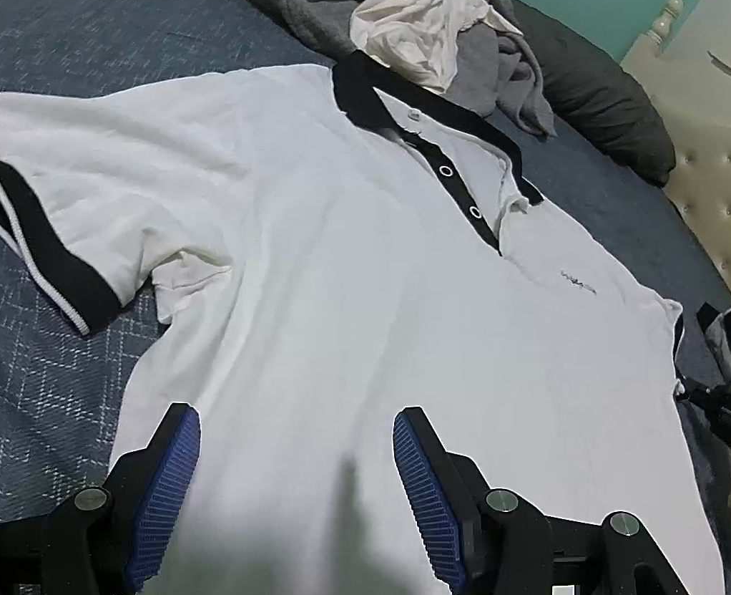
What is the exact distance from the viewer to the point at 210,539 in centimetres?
11.7

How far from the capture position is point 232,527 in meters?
0.12

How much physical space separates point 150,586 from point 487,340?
20.2 cm

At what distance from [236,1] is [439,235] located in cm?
39.2

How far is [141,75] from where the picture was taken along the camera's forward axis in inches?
9.64

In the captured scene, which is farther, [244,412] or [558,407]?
[558,407]

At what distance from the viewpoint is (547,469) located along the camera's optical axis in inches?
8.10

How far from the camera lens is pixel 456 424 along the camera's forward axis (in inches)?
7.53

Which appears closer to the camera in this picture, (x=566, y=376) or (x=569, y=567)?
(x=569, y=567)

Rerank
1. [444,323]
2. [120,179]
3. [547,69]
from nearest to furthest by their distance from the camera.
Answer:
[120,179]
[444,323]
[547,69]

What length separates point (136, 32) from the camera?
280 millimetres

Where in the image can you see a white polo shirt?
(330, 266)

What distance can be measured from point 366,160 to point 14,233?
0.22 m

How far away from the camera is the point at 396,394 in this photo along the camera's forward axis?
0.603 ft

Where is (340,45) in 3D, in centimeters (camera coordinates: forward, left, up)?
(41.7, 1.7, 26.6)

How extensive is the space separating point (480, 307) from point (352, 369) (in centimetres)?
10.9

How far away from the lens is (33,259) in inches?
5.00

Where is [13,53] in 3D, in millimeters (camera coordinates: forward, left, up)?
(198, 233, 173)
